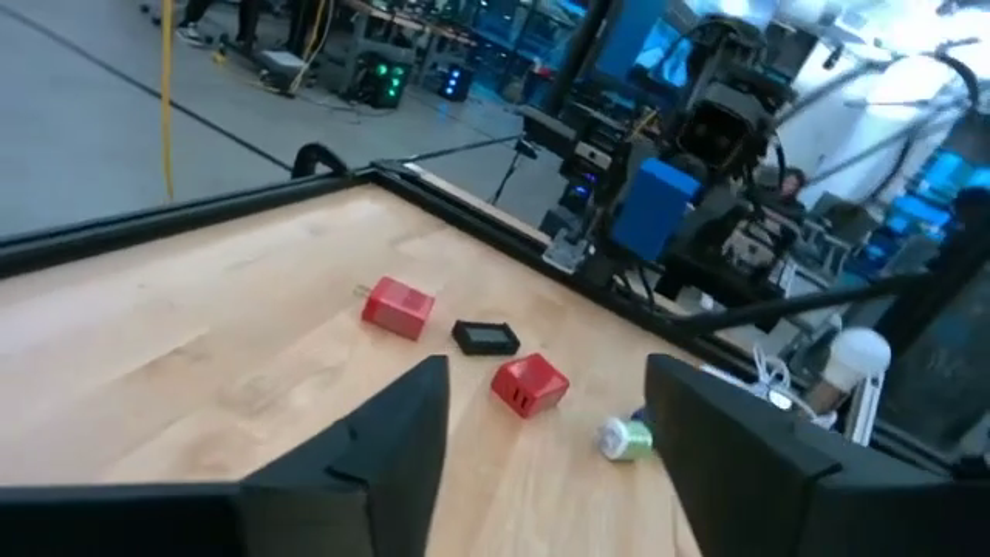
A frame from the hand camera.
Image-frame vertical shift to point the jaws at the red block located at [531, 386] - Down.
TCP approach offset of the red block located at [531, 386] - 27.9 centimetres.
